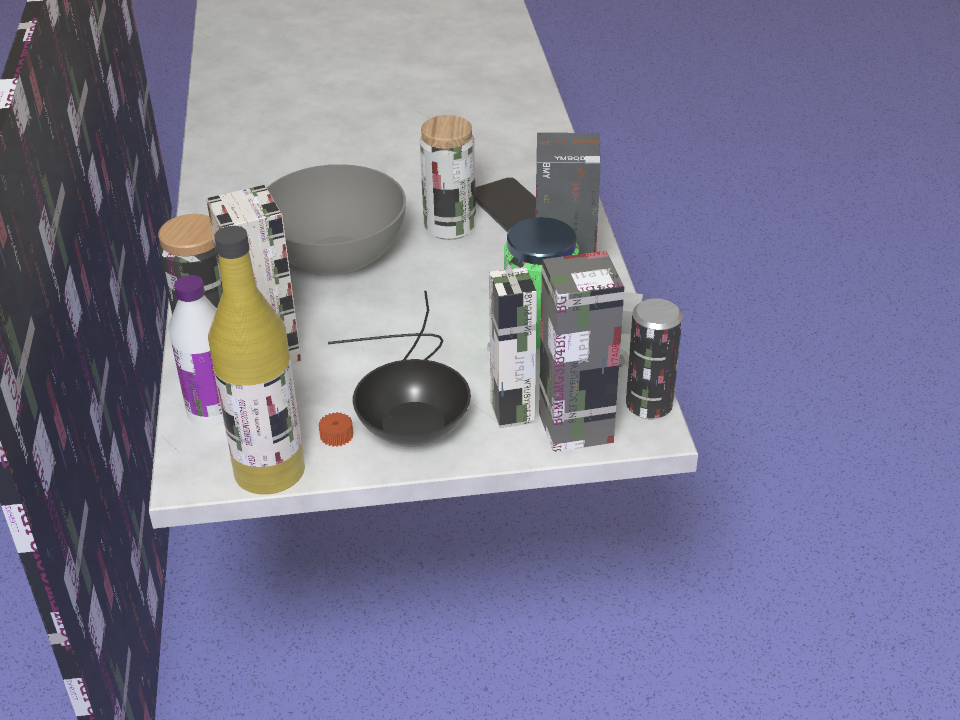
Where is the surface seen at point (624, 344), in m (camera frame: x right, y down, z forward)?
(0.173, -0.019, 1.536)

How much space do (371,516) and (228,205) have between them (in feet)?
3.037

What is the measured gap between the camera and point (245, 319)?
4.011 feet

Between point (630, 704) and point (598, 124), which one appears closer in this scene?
point (630, 704)

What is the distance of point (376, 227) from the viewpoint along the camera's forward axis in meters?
1.708

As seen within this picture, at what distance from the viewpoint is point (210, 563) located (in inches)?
84.15

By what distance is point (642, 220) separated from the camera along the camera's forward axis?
2921 mm

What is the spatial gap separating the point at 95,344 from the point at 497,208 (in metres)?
0.573

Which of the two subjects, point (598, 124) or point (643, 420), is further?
point (598, 124)

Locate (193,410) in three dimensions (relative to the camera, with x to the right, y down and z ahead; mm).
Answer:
(-317, 56, 1423)

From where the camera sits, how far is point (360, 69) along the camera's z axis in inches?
82.86

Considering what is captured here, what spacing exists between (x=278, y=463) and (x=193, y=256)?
0.980 feet

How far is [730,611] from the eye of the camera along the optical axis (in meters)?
2.042

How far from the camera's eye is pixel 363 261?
5.286ft

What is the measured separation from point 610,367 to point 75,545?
26.25 inches

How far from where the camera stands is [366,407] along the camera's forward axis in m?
1.422
